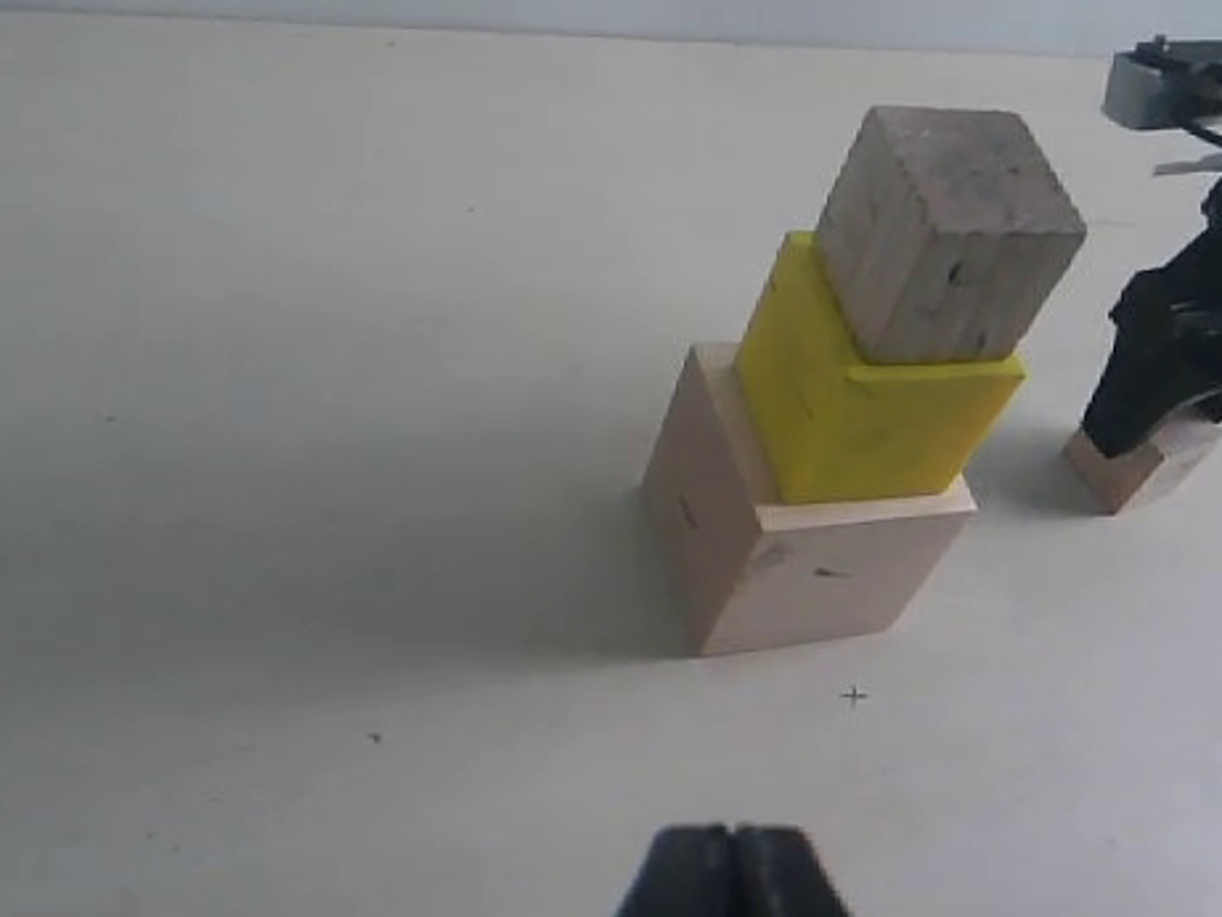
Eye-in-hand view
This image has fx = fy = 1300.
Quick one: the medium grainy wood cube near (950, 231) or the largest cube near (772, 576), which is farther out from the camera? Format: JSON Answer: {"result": "largest cube"}
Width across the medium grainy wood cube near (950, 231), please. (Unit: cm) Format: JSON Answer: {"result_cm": 7.7}
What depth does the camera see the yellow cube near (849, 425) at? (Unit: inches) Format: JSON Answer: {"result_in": 15.1}
